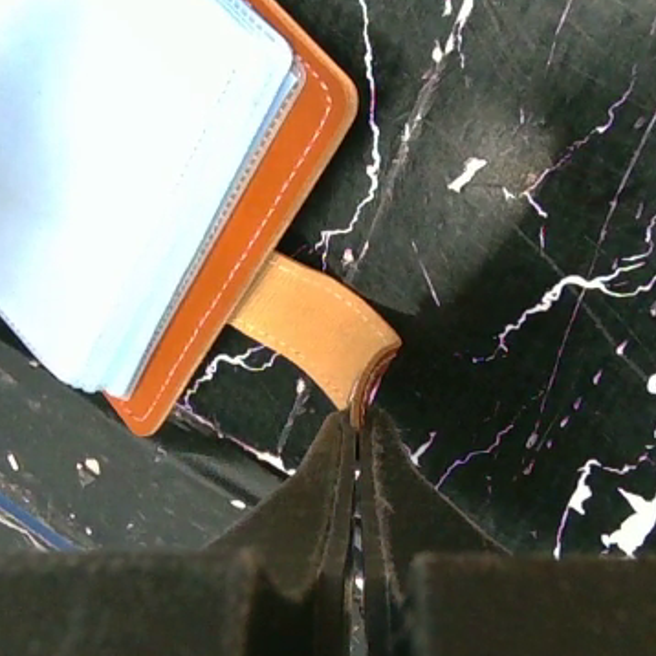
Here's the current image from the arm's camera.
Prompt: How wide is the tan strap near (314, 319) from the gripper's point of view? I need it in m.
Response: 0.022 metres

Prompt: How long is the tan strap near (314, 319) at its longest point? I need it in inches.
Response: 1.4 inches

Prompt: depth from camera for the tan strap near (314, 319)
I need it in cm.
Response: 15.7 centimetres

